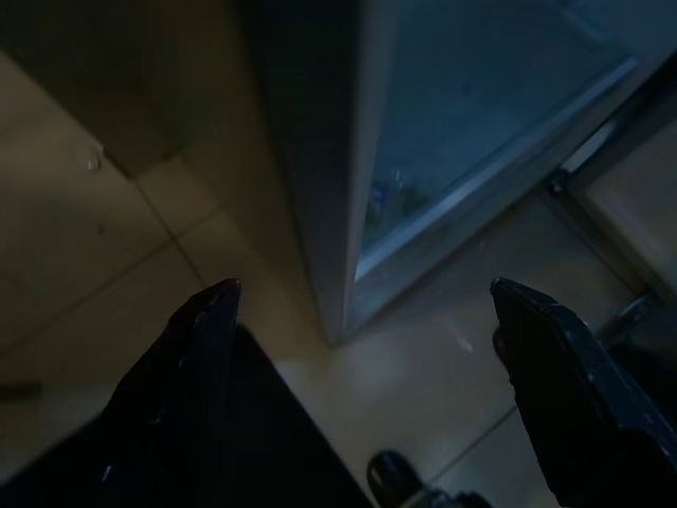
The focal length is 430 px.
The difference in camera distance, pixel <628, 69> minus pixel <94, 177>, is -0.313 m.
